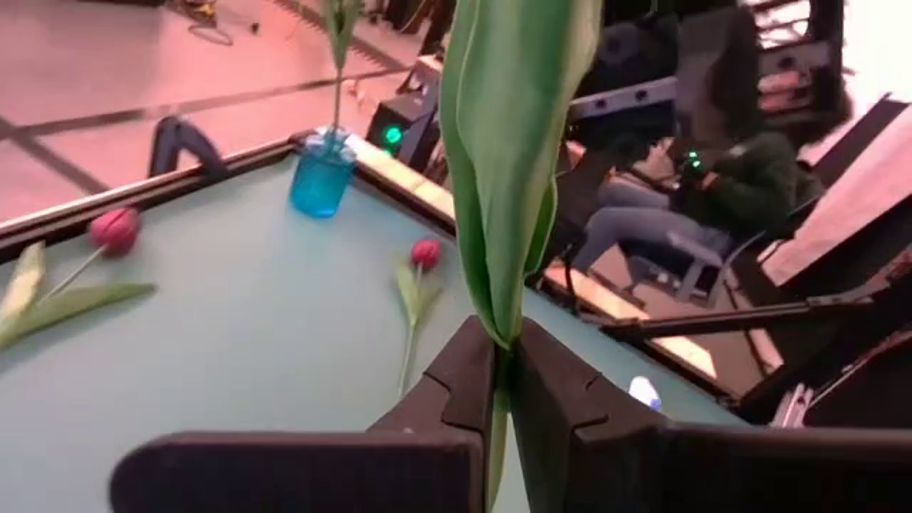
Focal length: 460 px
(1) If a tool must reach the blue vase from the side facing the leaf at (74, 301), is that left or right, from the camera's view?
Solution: Left.
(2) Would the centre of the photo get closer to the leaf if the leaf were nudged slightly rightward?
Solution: Yes.
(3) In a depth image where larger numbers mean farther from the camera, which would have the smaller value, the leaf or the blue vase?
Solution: The leaf.
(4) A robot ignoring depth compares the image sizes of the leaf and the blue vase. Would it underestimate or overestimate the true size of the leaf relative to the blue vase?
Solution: Overestimate.
